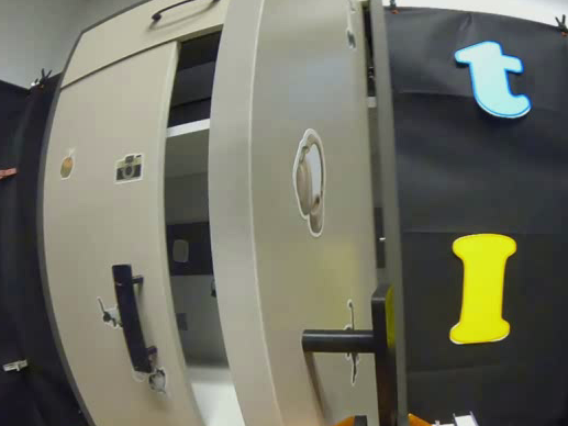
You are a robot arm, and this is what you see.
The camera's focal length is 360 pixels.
range to pixel column 464, row 168: 71.1 cm
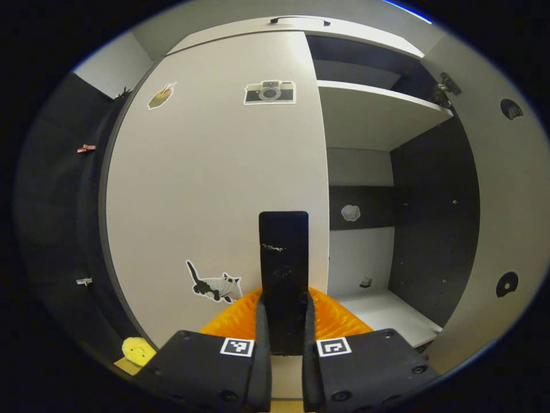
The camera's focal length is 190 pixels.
range to pixel column 314, row 163: 14.1 cm
